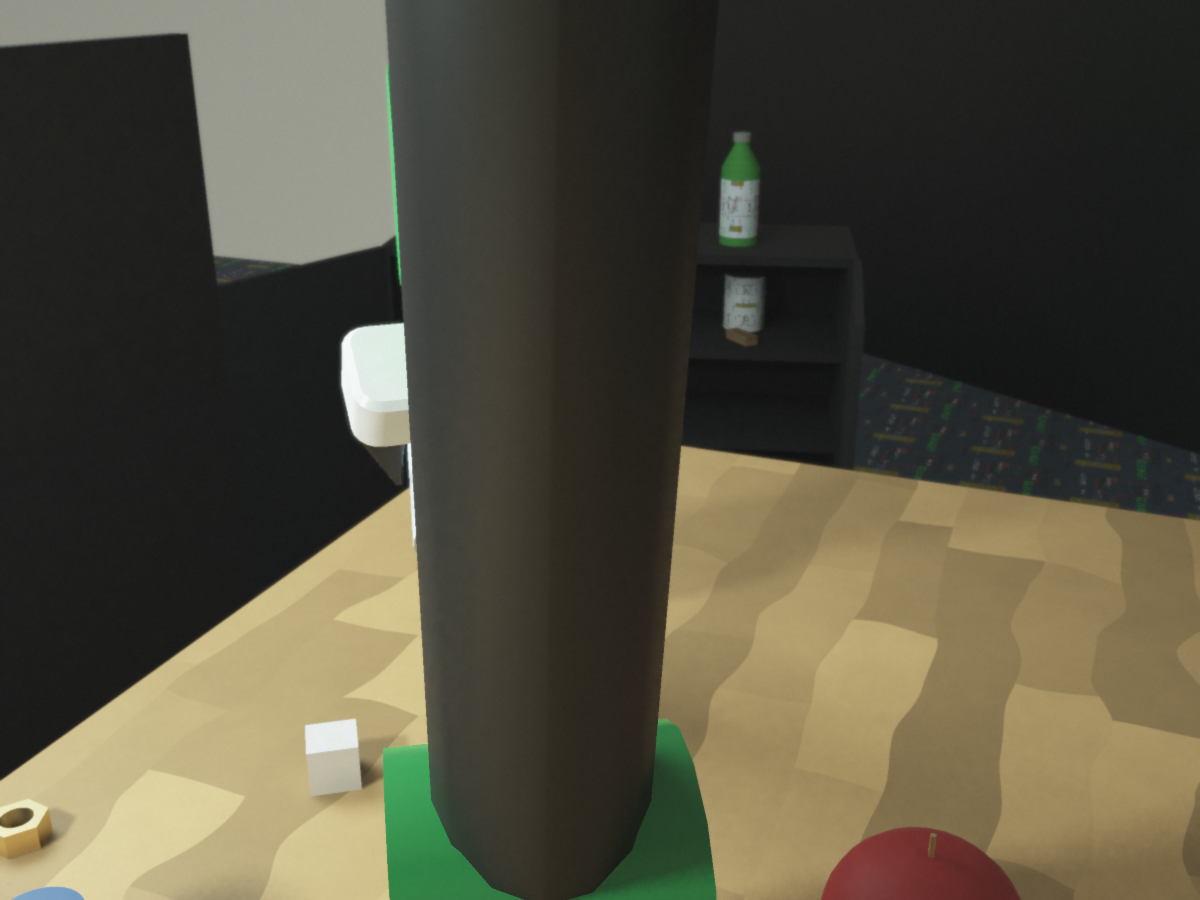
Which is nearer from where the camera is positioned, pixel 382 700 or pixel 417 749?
pixel 417 749

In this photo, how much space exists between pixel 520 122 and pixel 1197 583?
2.563 feet

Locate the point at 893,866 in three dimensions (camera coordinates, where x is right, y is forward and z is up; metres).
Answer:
(0.116, 0.490, -0.165)

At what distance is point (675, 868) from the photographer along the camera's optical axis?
387 mm

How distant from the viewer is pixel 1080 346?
12.529 feet

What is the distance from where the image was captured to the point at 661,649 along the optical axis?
0.36 meters

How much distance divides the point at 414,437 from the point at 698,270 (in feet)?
7.03

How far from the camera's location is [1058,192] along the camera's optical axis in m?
3.76

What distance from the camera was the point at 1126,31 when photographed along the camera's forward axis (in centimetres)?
348.1

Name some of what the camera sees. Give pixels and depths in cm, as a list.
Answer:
- nut [23, 828]: 60.7 cm

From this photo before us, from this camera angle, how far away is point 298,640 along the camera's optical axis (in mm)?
801

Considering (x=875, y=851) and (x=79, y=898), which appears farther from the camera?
(x=875, y=851)

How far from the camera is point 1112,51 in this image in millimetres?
3526

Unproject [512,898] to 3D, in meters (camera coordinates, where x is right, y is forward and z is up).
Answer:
(-0.027, 0.378, -0.137)

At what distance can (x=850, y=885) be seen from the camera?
1.621 feet

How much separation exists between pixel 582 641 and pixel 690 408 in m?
2.09

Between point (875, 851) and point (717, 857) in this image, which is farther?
point (717, 857)

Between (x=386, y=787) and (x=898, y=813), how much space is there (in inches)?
13.35
